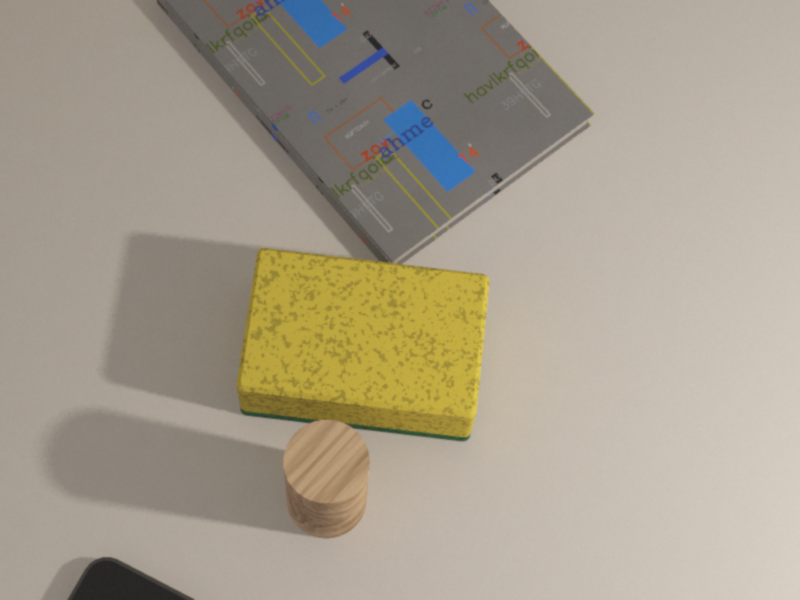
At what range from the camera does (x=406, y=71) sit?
0.842 meters

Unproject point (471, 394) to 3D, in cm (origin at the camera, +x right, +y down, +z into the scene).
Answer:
(3.2, 4.2, 75.4)

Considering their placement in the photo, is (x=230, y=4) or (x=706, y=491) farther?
(x=230, y=4)

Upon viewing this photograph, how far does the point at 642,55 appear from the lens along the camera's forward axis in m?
0.866

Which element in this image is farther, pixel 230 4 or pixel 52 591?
pixel 230 4

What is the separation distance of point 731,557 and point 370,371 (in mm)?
186

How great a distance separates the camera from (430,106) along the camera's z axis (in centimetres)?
83.6

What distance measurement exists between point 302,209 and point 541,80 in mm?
136

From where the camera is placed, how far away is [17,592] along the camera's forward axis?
0.753m

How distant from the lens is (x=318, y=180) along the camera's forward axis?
2.691ft

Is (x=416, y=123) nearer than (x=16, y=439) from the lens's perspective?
No

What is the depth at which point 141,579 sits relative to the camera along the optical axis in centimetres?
74.9

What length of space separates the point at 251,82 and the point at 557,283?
18.0cm

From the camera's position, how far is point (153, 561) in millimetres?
760

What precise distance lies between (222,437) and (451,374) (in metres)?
0.112

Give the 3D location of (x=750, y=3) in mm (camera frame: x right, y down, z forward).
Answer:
(182, -154, 880)

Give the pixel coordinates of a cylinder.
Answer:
(326, 478)

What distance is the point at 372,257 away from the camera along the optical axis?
2.687 ft
